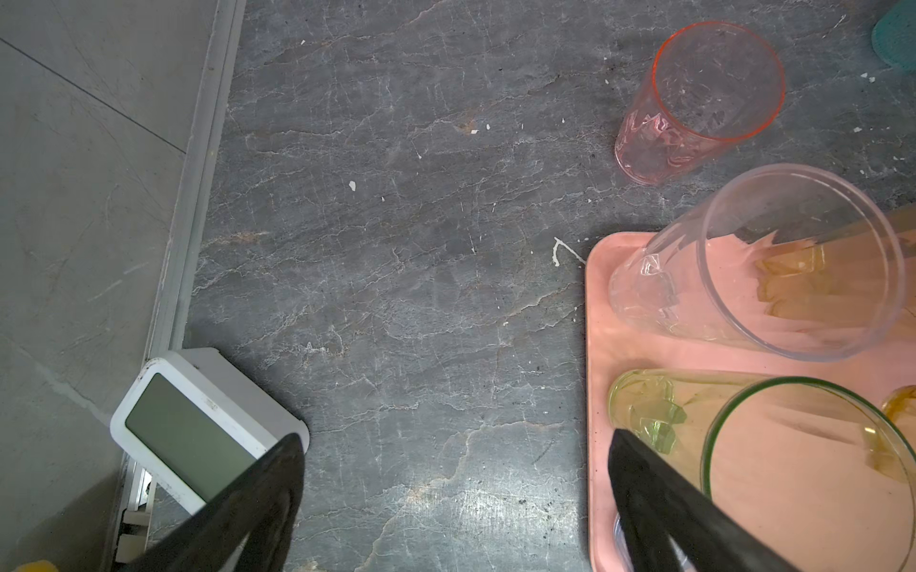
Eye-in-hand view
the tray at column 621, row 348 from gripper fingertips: 225 millimetres
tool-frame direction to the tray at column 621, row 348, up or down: down
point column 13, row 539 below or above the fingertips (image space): below
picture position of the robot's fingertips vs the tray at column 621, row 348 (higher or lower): lower
